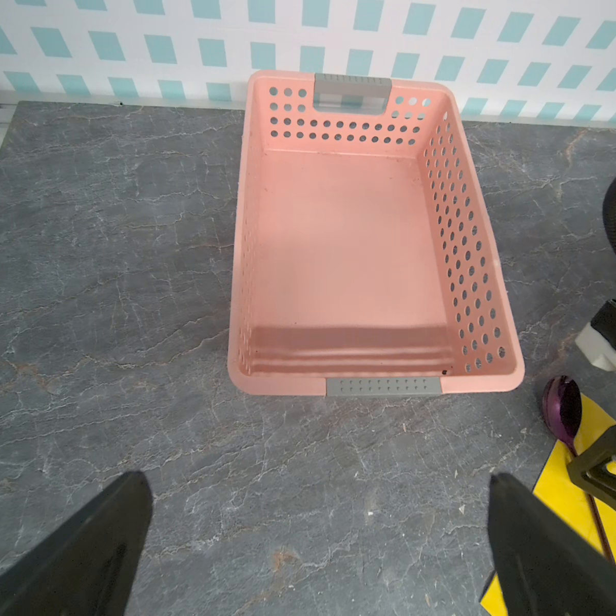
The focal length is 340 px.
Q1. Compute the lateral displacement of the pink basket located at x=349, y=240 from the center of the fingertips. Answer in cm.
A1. Approximately 4.0 cm to the right.

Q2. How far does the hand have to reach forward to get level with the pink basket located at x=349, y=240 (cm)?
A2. Around 29.6 cm to go.

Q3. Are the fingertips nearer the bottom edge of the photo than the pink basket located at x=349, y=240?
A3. Yes.

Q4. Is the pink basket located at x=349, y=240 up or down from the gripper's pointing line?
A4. It's down.

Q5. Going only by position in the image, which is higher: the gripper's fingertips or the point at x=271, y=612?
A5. The gripper's fingertips are higher in the image.

